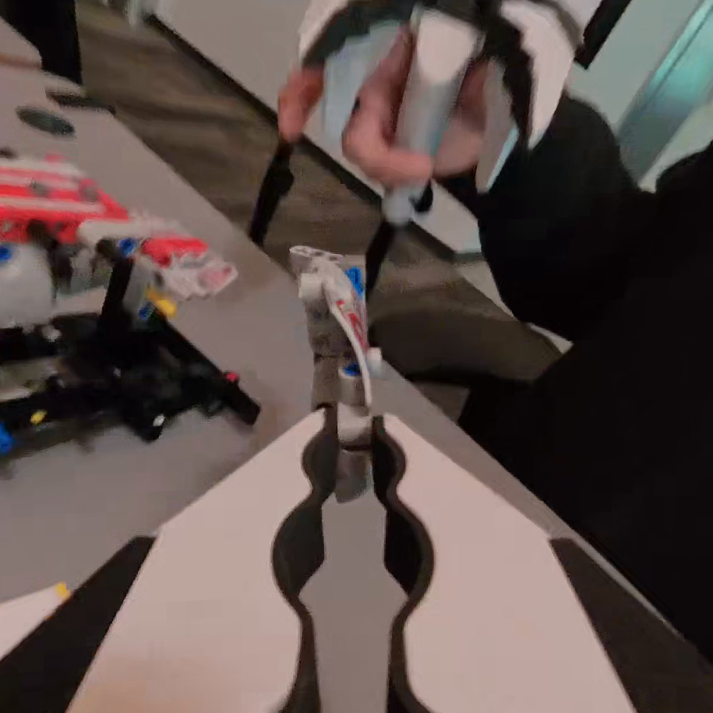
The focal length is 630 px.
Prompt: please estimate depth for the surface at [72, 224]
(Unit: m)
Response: 0.188 m

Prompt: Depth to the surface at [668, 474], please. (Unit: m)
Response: 0.310 m

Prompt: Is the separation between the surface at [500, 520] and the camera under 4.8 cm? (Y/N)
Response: N

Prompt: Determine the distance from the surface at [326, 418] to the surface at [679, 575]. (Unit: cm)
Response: 25.7 cm

